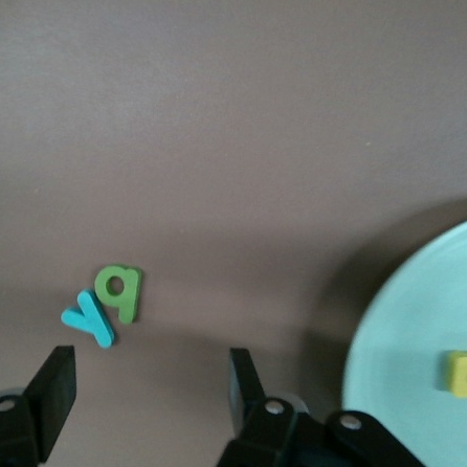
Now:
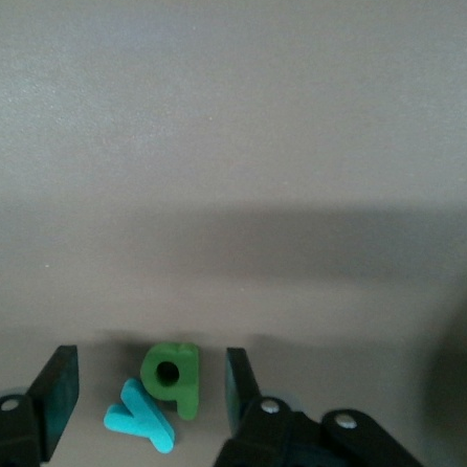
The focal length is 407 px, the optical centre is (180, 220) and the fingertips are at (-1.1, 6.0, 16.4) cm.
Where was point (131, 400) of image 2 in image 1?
[84, 303]
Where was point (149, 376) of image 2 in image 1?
[101, 285]
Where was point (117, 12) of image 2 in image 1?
[120, 4]
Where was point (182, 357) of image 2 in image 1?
[128, 275]
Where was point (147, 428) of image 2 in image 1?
[93, 327]
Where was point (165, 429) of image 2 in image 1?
[107, 330]
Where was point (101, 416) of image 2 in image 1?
[59, 313]
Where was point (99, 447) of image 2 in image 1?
[55, 336]
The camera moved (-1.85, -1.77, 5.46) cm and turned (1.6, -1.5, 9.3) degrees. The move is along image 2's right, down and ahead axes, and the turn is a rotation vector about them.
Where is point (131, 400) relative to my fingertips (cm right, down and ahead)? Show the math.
Match in image 1: (84, 303)
Lens distortion: small
With the camera's turn undone = (84, 303) rotated by (-1.6, 1.5, -9.3) degrees = (110, 328)
Disparity in y = 328 - 400 = -72 px
Pixels from centre = 328 - 220 = 108 px
Depth = (focal length · move down - pixels from centre · move ahead) / disparity = (407 · (-1.77) - 108 · 5.46) / (-72) = (-720.39 - 589.68) / (-72) = -1310.07 / (-72) = 18.2 cm
Right of the camera = (x - centre x) · depth / focal length = (131 - 180) · 18.2 / 407 = -2.2 cm
Down from the camera = (y - centre y) · depth / focal length = (400 - 220) · 18.2 / 407 = 8.0 cm
Offset = (right, down, depth) - fingertips = (-2.2, 8.0, 18.2) - (-1.1, 6.0, 16.4) = (-1.1, 2.0, 1.8) cm
Is that point where the fingertips would close? no
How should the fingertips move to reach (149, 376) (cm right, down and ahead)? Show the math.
Match in image 1: (101, 285)
Lens distortion: small
With the camera's turn undone = (101, 285) rotated by (-1.6, 1.5, -9.3) degrees = (124, 307)
Disparity in y = 307 - 376 = -69 px
Pixels from centre = 307 - 220 = 87 px
Depth = (focal length · move down - pixels from centre · move ahead) / disparity = (407 · (-1.77) - 87 · 5.46) / (-69) = (-720.39 - 475.02) / (-69) = -1195.41 / (-69) = 17.3 cm
Right of the camera = (x - centre x) · depth / focal length = (149 - 180) · 17.3 / 407 = -1.3 cm
Down from the camera = (y - centre y) · depth / focal length = (376 - 220) · 17.3 / 407 = 6.6 cm
Offset = (right, down, depth) - fingertips = (-1.3, 6.6, 17.3) - (-1.1, 6.0, 16.4) = (-0.2, 0.6, 0.9) cm
Is that point where the fingertips would close? maybe
